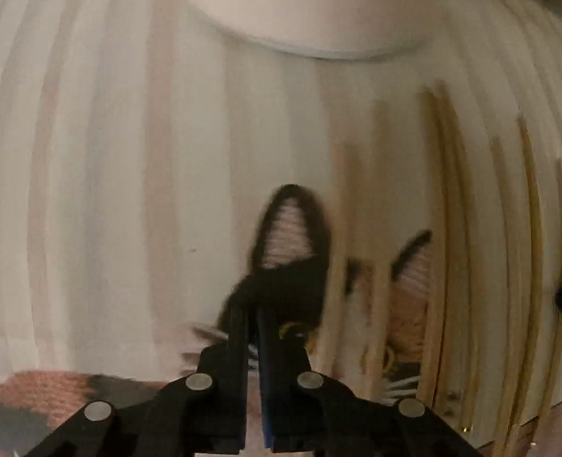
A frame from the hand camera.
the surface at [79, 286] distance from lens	119 mm
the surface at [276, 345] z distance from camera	97 mm
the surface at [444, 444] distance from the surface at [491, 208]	127 mm
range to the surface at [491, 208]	142 mm
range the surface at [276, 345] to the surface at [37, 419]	132 mm
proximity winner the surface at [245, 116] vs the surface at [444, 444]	the surface at [444, 444]
